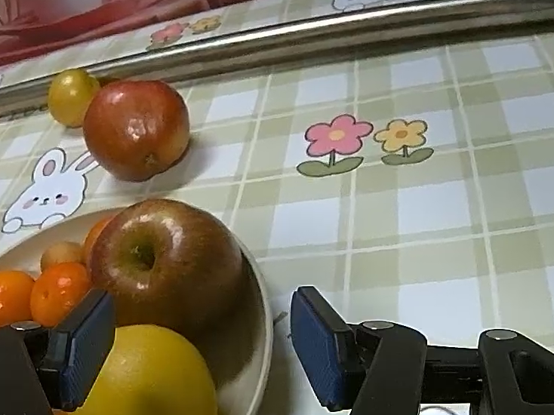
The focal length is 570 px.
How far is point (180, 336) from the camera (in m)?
0.204
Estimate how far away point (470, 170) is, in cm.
26.8
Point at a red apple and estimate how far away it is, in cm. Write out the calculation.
Location: (134, 125)
Edge pixels: (83, 130), (189, 130)
Size in pixels = 189 − 83 = 106 px
Real size ≈ 6.9 cm
Depth = focal length × real size ÷ size in pixels = 570 × 6.9 ÷ 106 = 37.1 cm
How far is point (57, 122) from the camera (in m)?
0.462
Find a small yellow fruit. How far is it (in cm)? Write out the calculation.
Location: (71, 91)
Edge pixels: (58, 121), (82, 69)
Size in pixels = √((82 − 58)² + (121 − 69)²) = 57 px
Real size ≈ 4.7 cm
Depth = focal length × real size ÷ size in pixels = 570 × 4.7 ÷ 57 = 47.0 cm
